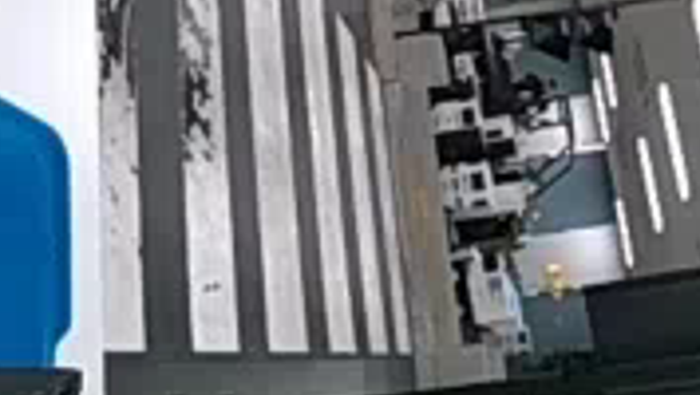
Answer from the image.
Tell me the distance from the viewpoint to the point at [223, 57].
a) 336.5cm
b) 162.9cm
a) 336.5cm

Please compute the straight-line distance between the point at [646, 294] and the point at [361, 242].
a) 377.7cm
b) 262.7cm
a) 377.7cm

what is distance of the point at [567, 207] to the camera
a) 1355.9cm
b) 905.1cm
b) 905.1cm

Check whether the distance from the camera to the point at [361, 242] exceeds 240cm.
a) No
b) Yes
b) Yes

